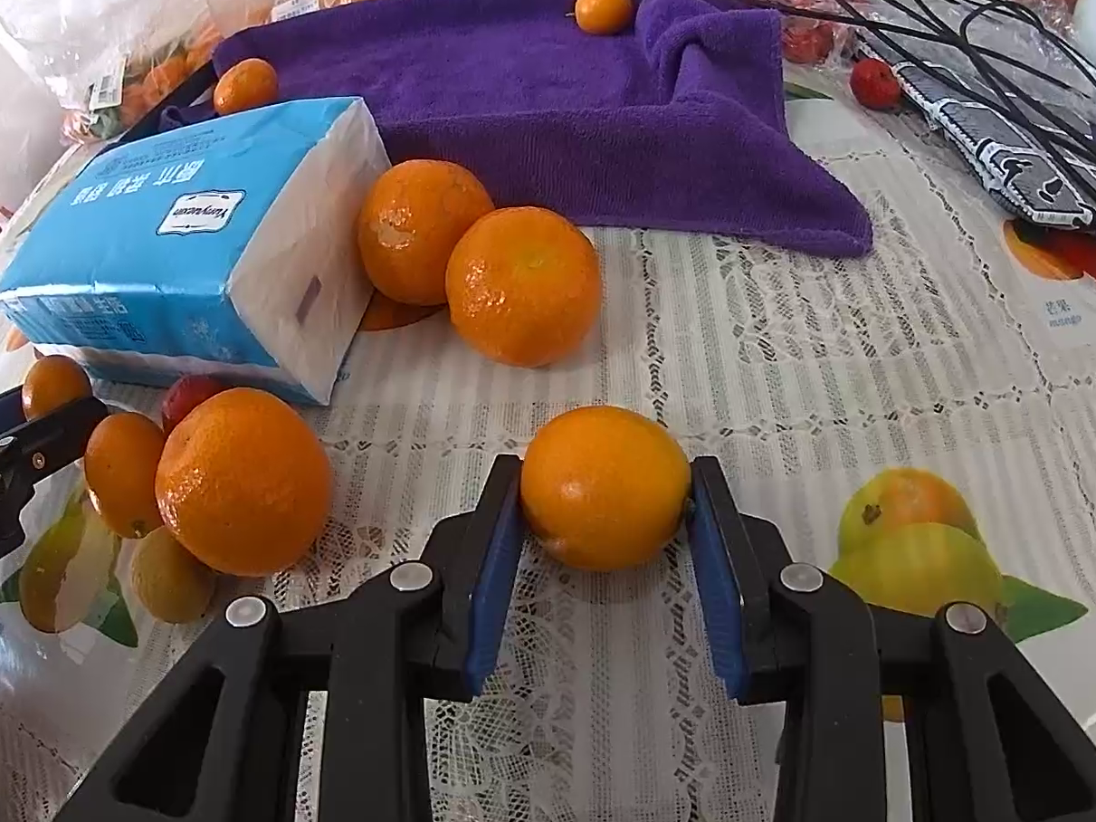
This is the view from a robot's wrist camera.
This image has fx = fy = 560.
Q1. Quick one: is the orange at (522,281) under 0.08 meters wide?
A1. Yep

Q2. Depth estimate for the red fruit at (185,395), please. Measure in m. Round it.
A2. 0.12 meters

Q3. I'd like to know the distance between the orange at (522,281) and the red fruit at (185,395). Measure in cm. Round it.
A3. 10 centimeters

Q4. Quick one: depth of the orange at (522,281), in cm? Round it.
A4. 13 centimeters

